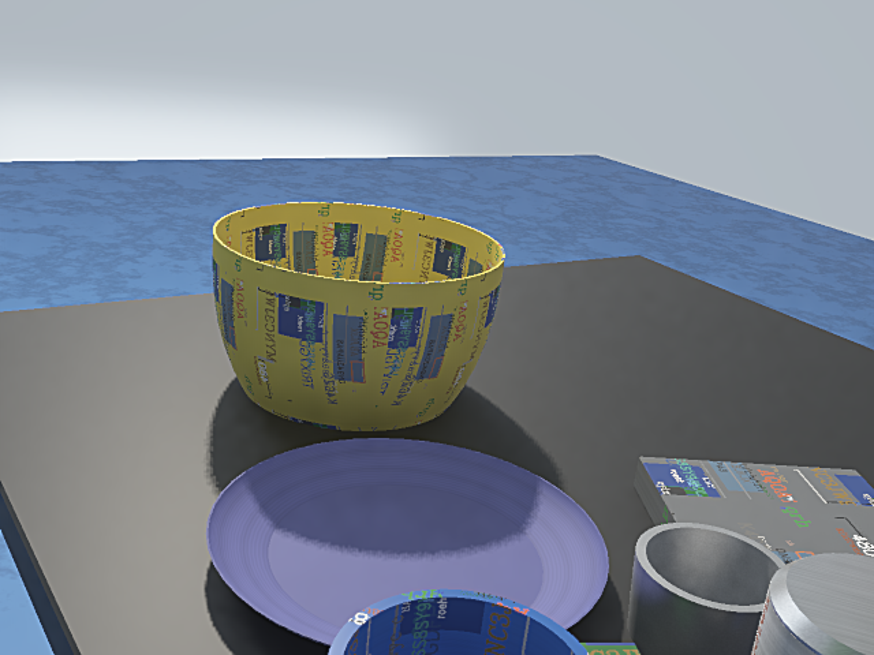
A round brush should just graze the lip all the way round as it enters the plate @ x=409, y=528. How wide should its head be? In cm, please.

20 centimeters.

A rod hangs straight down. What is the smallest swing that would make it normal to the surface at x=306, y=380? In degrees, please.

75 degrees.

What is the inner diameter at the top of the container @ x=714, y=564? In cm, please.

6 centimeters.

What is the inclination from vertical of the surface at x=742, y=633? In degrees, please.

4 degrees.

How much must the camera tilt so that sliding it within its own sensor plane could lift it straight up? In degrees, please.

20 degrees.

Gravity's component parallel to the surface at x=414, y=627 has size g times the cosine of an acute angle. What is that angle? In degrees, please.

1 degree.

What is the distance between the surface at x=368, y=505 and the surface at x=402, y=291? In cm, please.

13 centimeters.

